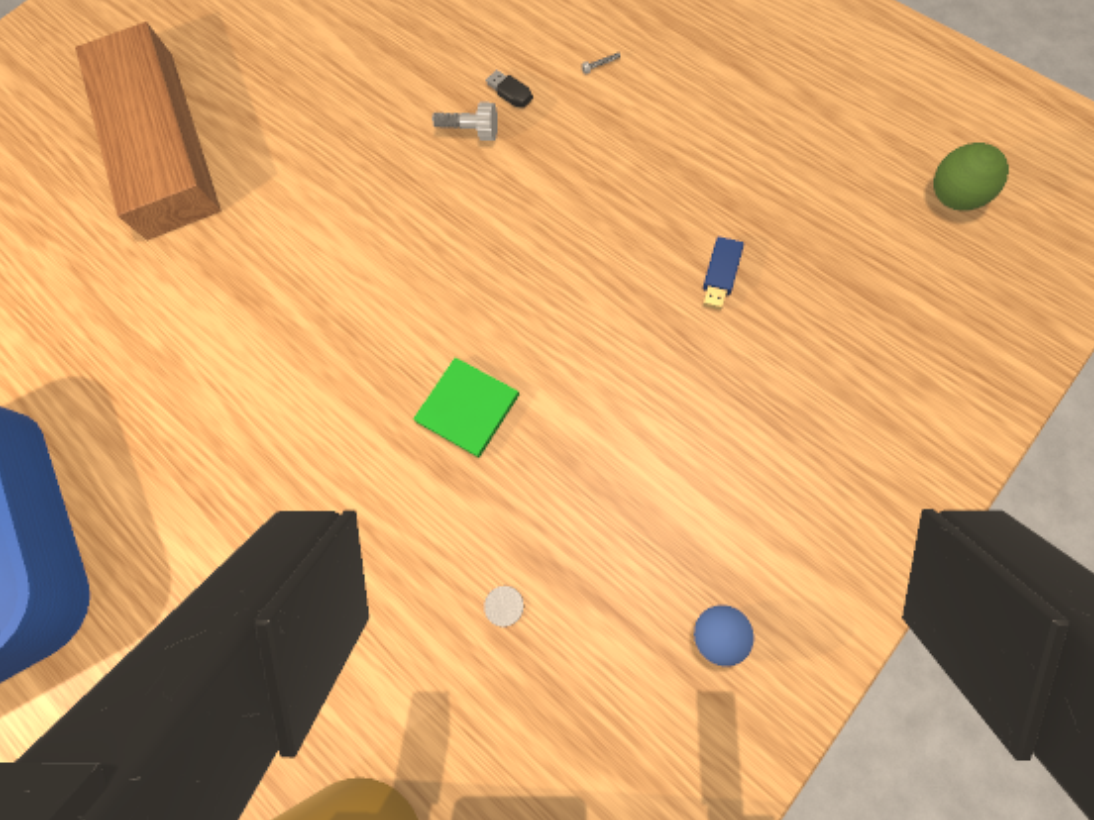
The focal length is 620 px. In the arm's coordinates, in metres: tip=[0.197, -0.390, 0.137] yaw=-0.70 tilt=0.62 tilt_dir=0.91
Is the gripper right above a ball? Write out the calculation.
Ball: pixel (724, 634)
Where the gripper would land if lowered straight down: (615, 600)
Offset right in the picture ≈ 0.052 m
Offset up in the picture ≈ -0.017 m
Picture right, in the arm's axes = (cos(yaw), sin(yaw)) = (cos(-0.70), sin(-0.70)) = (0.765, -0.644)
Picture up, in the arm's axes = (-sin(yaw), cos(yaw)) = (0.644, 0.765)
Move = offset right × picture right + offset up × picture up = 0.052 × (0.765, -0.644) + (-0.017) × (0.644, 0.765) = (0.029, -0.046) m
Goal = tip + move = (0.197, -0.390) + (0.029, -0.046) = (0.226, -0.436) m
Length of the move = √(0.029² + (-0.046)²) = 0.054 m
Lined up (within 0.02 m)? 0.054 ≥ 0.02, so no
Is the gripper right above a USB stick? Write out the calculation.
USB stick: pixel (722, 272)
Where the gripper would land if lowered straight down: (615, 600)
Offset right in the picture ≈ 0.071 m
Offset up in the picture ≈ 0.197 m
Picture right, in the arm's axes = (cos(yaw), sin(yaw)) = (cos(-0.70), sin(-0.70)) = (0.765, -0.644)
Picture up, in the arm's axes = (-sin(yaw), cos(yaw)) = (0.644, 0.765)
Move = offset right × picture right + offset up × picture up = 0.071 × (0.765, -0.644) + 0.197 × (0.644, 0.765) = (0.181, 0.105) m
Goal = tip + move = (0.197, -0.390) + (0.181, 0.105) = (0.378, -0.285) m
Length of the move = √(0.181² + 0.105²) = 0.209 m
Lined up (within 0.02 m)? 0.209 ≥ 0.02, so no
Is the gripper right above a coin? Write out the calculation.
Coin: pixel (504, 607)
Where the gripper would land if lowered straight down: (615, 600)
Offset right in the picture ≈ -0.061 m
Offset up in the picture ≈ -0.003 m
Picture right, in the arm's axes = (cos(yaw), sin(yaw)) = (cos(-0.70), sin(-0.70)) = (0.765, -0.644)
Picture up, in the arm's axes = (-sin(yaw), cos(yaw)) = (0.644, 0.765)
Move = offset right × picture right + offset up × picture up = -0.061 × (0.765, -0.644) + (-0.003) × (0.644, 0.765) = (-0.049, 0.037) m
Goal = tip + move = (0.197, -0.390) + (-0.049, 0.037) = (0.148, -0.353) m
Length of the move = √((-0.049)² + 0.037²) = 0.061 m
Lined up (within 0.02 m)? 0.061 ≥ 0.02, so no
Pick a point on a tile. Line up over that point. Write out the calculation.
Tile: pixel (466, 407)
Where the gripper would land if lowered straight down: (615, 600)
Offset right in the picture ≈ -0.086 m
Offset up in the picture ≈ 0.112 m
Picture right, in the arm's axes = (cos(yaw), sin(yaw)) = (cos(-0.70), sin(-0.70)) = (0.765, -0.644)
Picture up, in the arm's axes = (-sin(yaw), cos(yaw)) = (0.644, 0.765)
Move = offset right × picture right + offset up × picture up = -0.086 × (0.765, -0.644) + 0.112 × (0.644, 0.765) = (0.006, 0.141) m
Goal = tip + move = (0.197, -0.390) + (0.006, 0.141) = (0.203, -0.249) m
Length of the move = √(0.006² + 0.141²) = 0.141 m
Lined up before the move (within 0.02 m)? 0.141 ≥ 0.02, so no
